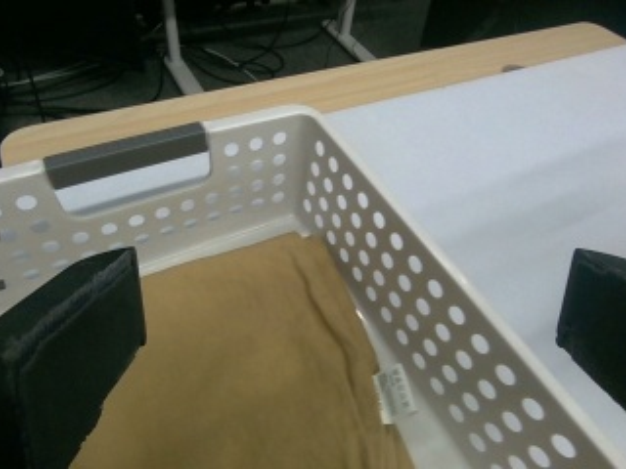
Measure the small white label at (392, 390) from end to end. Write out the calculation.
True span ≈ 2.2 cm
Opposite edges: (386, 370), (399, 415)
Span in the image = sqrt((399 - 386)^2 + (415 - 370)^2) = 47 px
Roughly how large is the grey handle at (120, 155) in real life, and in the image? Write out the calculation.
True span ≈ 7.6 cm
Opposite edges: (46, 174), (204, 135)
Span in the image = sqrt((204 - 46)^2 + (174 - 135)^2) = 163 px
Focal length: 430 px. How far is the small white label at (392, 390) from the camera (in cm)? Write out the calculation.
Distance = focal length * true span / span in the image = 430 * 2.2 / 47 = 20.1 cm
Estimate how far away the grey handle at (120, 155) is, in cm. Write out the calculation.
Distance = focal length * true span / span in the image = 430 * 7.6 / 163 = 20.0 cm
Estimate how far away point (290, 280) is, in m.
0.25
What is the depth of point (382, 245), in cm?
21.9
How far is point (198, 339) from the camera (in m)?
0.22
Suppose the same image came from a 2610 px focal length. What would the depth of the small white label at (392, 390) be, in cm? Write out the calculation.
Distance = focal length * true span / span in the image = 2610 * 2.2 / 47 = 122.2 cm
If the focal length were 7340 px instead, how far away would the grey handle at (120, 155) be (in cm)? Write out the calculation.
Distance = focal length * true span / span in the image = 7340 * 7.6 / 163 = 342.2 cm
